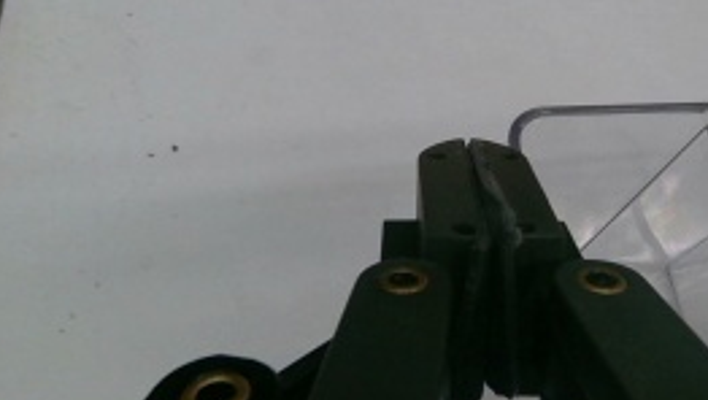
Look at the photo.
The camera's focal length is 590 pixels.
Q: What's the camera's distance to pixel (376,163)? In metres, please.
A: 0.213 m
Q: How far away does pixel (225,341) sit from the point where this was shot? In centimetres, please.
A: 18.3 cm
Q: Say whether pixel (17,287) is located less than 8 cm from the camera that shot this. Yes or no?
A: No
